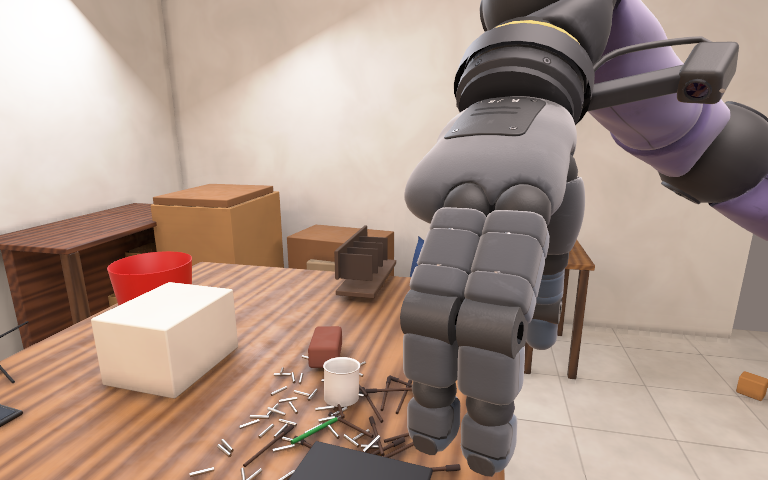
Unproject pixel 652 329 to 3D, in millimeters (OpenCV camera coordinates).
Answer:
(1651, 550, 2787)

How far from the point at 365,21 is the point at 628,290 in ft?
7.45

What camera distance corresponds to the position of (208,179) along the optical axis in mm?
3206

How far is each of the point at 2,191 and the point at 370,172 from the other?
1.87 metres

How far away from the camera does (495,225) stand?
14.4cm

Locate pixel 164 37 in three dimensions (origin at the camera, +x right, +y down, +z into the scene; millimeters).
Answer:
(-1453, -1341, 3001)

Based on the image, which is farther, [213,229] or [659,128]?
[213,229]

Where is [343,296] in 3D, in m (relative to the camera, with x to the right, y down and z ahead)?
(-0.125, 0.175, 1.403)

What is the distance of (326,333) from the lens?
104.3cm

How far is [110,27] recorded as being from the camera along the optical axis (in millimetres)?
2577

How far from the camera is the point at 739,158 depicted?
0.39 m

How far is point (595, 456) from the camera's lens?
5.787ft

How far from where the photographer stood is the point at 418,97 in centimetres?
274.7

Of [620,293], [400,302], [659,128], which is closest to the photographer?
[659,128]

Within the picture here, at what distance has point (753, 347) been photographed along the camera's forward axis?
8.520ft

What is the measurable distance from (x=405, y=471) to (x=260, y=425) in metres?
0.29

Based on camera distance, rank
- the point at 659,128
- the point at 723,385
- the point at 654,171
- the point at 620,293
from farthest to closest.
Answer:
the point at 620,293 > the point at 654,171 > the point at 723,385 > the point at 659,128

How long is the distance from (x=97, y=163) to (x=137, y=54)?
0.76 metres

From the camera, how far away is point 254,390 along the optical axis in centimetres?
91.9

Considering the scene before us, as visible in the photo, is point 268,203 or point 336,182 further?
point 336,182

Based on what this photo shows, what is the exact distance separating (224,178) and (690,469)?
117.99 inches

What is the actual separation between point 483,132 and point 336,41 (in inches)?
112.68

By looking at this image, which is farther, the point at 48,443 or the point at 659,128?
the point at 48,443
